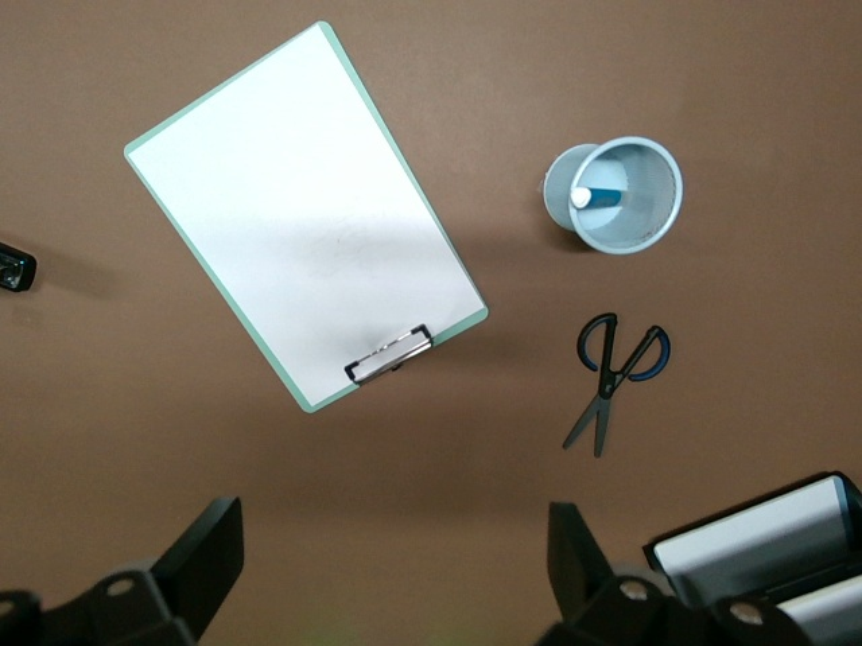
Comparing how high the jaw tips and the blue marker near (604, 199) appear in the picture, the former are lower.
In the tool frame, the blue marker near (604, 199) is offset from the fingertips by 15.1 centimetres to the right, 13.1 centimetres up and 27.4 centimetres forward.
